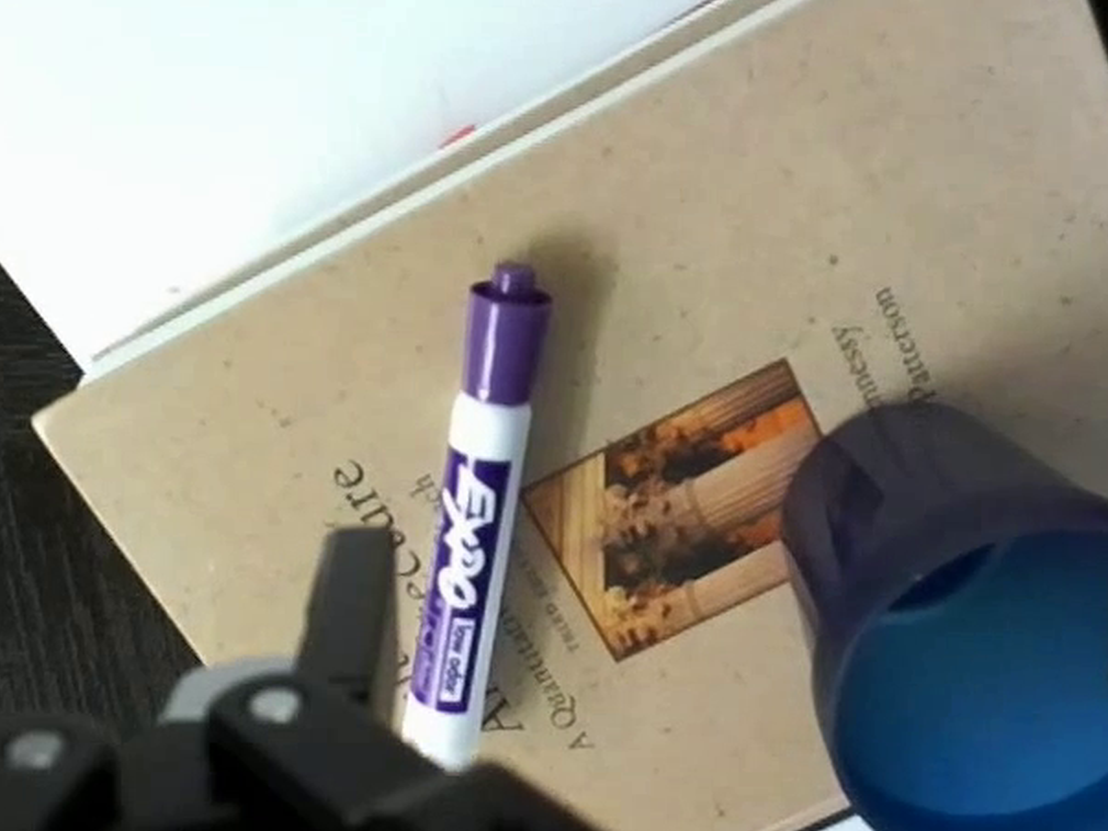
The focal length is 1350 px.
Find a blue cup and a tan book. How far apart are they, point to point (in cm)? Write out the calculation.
Blue cup: at (989, 666), depth ≈ 30.1 cm
Tan book: at (835, 219), depth ≈ 29.3 cm
Offset across the image ≈ 10.5 cm
Depth offset = 30.1 - 29.3 = 0.8 cm
Total distance = √(offset across the image² + depth offset²) = √(10.5² + 0.8²) = 10.5 cm
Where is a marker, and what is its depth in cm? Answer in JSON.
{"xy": [508, 298], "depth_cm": 28.3}
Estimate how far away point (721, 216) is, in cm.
29.2
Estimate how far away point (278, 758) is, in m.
0.11
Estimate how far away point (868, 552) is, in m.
0.25
